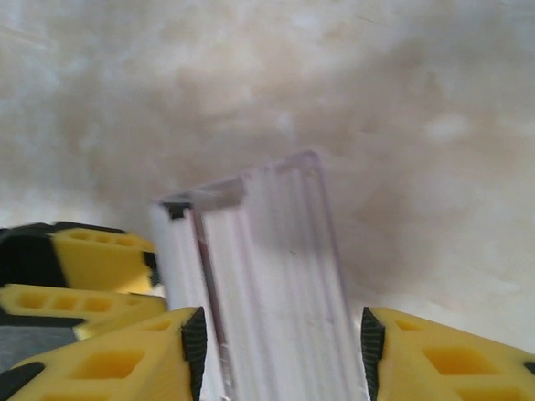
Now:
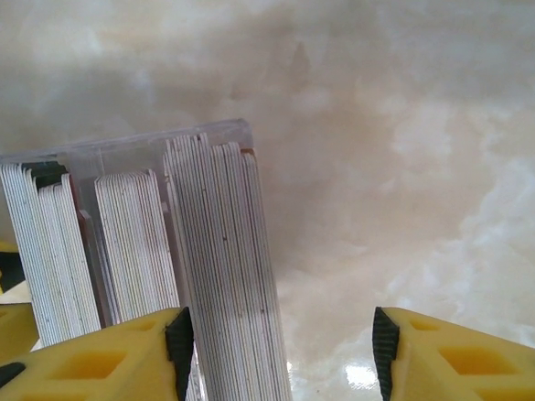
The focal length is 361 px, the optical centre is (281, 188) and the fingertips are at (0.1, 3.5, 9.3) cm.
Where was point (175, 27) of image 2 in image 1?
[311, 74]
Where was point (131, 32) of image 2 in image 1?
[276, 83]
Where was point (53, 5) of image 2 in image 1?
[220, 71]
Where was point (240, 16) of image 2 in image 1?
[370, 56]
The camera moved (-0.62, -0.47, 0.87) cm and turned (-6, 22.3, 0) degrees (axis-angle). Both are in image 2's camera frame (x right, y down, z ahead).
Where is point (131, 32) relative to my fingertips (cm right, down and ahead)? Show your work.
In image 1: (276, 83)
Lens distortion: small
Corrected for the turn = (276, 83) rotated by (6, -22.3, 0) degrees = (124, 29)
Disparity in x = 124 - 131 = -7 px, too small to triangulate
Depth by eye ≈ 16.9 cm
Right of the camera = (x - centre x) × depth / focal length = (131 - 281) × 16.9 / 361 = -7.0 cm
Down from the camera = (y - centre y) × depth / focal length = (32 - 188) × 16.9 / 361 = -7.3 cm
From the fingertips = (right, down, depth) - fingertips = (-7.0, -7.3, 16.9) - (0.1, 3.5, 9.3) = (-7.1, -10.8, 7.6) cm
Would closing now pinch that exact spot? no
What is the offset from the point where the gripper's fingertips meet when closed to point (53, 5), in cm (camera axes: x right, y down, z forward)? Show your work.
In image 1: (220, 71)
Lens distortion: small
Corrected for the turn = (220, 71) rotated by (6, -22.3, 0) degrees = (49, 3)
Disparity in x = 49 - 53 = -4 px, too small to triangulate
Depth by eye ≈ 16.9 cm
Right of the camera ≈ -10.8 cm
Down from the camera ≈ -8.7 cm
From the fingertips = (right, down, depth) - fingertips = (-10.8, -8.7, 16.9) - (0.1, 3.5, 9.3) = (-10.9, -12.2, 7.6) cm
Would closing now pinch that exact spot? no
